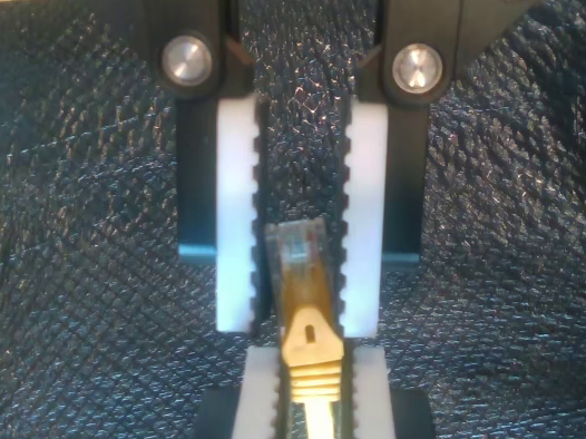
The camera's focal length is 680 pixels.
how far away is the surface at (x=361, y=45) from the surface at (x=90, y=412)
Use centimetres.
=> 30.9 cm
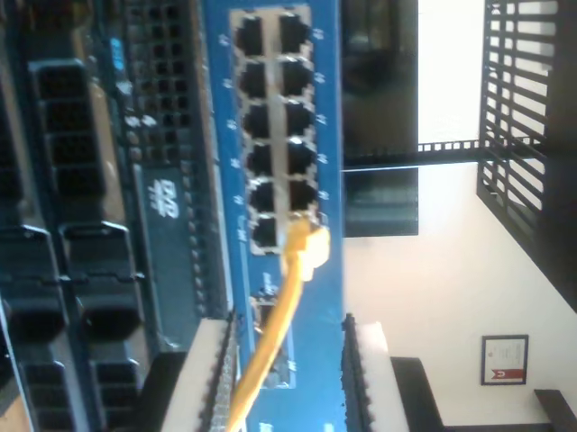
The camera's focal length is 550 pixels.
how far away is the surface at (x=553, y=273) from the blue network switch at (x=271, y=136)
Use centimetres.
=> 29.5 cm
